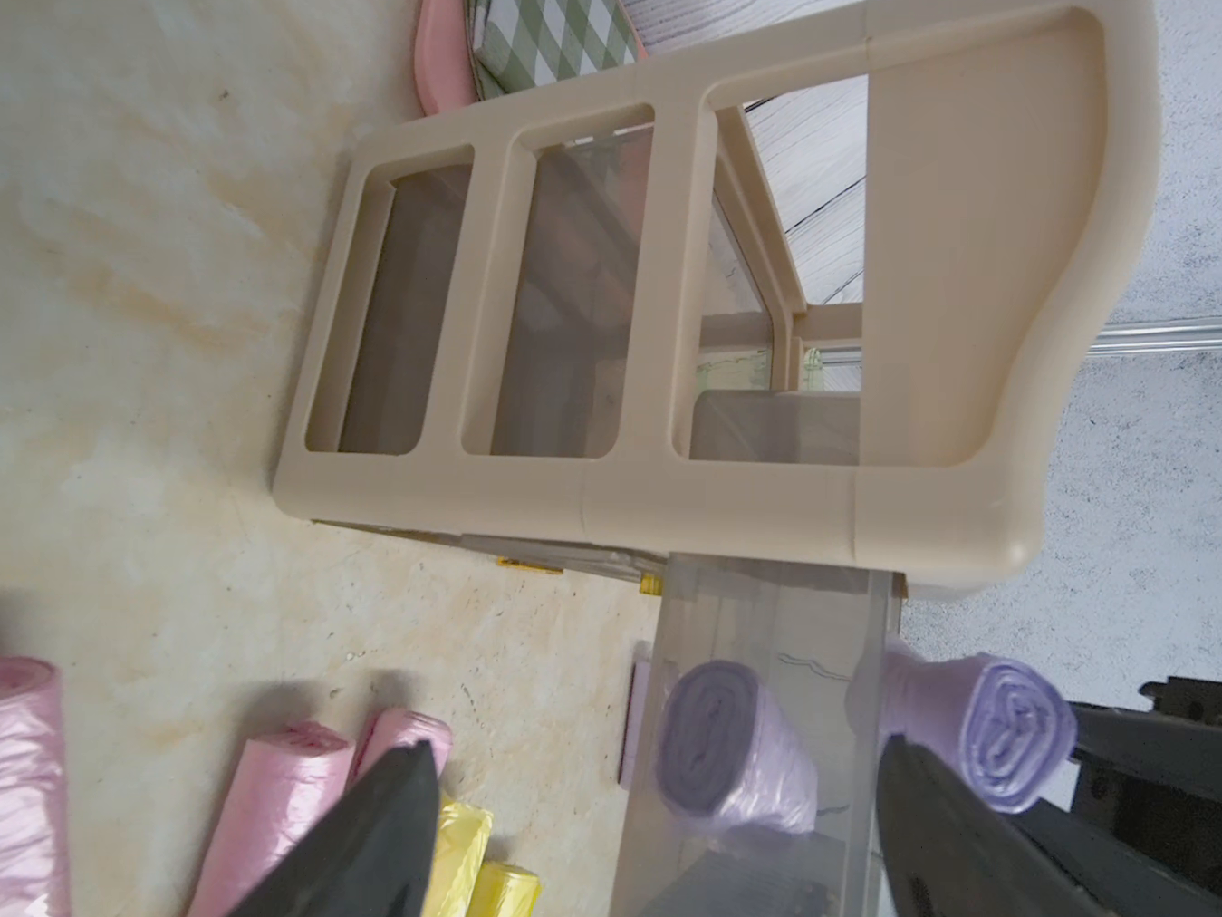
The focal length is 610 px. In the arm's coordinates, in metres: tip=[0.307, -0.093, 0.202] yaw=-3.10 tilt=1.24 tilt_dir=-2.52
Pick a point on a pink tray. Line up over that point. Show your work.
Pink tray: at (441, 39)
Where the gripper would land: (5, 634)
Gap right in the picture ≈ 0.147 m
Gap up in the picture ≈ 0.247 m
Picture right, in the arm's axes = (cos(yaw), sin(yaw)) = (cos(-3.10), sin(-3.10)) = (-0.999, -0.042)
Picture up, in the arm's axes = (-sin(yaw), cos(yaw)) = (0.042, -0.999)
Move = gap right × picture right + gap up × picture up = 0.147 × (-0.999, -0.042) + 0.247 × (0.042, -0.999) = (-0.136, -0.253) m
Goal = tip + move = (0.307, -0.093) + (-0.136, -0.253) = (0.171, -0.346) m
Length of the move = √((-0.136)² + (-0.253)²) = 0.287 m
Lined up before the move (within 0.02 m)? 0.287 ≥ 0.02, so no
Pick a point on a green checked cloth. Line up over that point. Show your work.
Green checked cloth: at (550, 32)
Where the gripper would land: (5, 634)
Gap right in the picture ≈ 0.232 m
Gap up in the picture ≈ 0.301 m
Picture right, in the arm's axes = (cos(yaw), sin(yaw)) = (cos(-3.10), sin(-3.10)) = (-0.999, -0.042)
Picture up, in the arm's axes = (-sin(yaw), cos(yaw)) = (0.042, -0.999)
Move = gap right × picture right + gap up × picture up = 0.232 × (-0.999, -0.042) + 0.301 × (0.042, -0.999) = (-0.219, -0.310) m
Goal = tip + move = (0.307, -0.093) + (-0.219, -0.310) = (0.088, -0.403) m
Length of the move = √((-0.219)² + (-0.310)²) = 0.380 m
Lined up before the move (within 0.02 m)? 0.380 ≥ 0.02, so no
